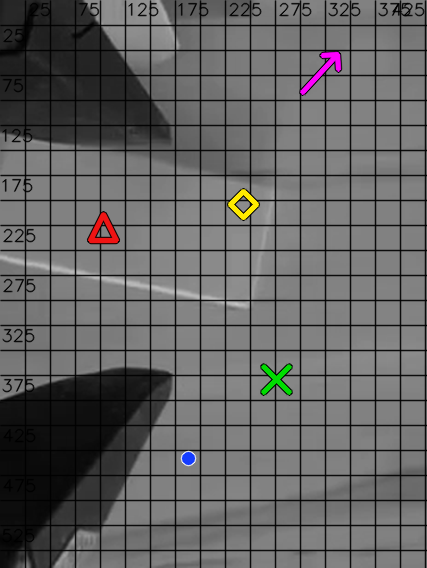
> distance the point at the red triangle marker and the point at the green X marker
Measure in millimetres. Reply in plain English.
About 59 mm, straight-line.
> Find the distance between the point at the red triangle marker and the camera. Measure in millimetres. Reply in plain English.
Roughly 131 mm.
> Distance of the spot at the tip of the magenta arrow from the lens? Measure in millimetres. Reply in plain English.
148 mm from the camera.
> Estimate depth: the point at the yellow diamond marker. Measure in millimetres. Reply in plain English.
136 mm.
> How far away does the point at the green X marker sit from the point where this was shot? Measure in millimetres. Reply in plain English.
155 mm, roughly.
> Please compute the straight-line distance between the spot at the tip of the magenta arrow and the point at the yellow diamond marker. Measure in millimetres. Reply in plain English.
approx 50 mm
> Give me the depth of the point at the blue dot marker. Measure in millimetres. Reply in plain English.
155 mm from the camera.
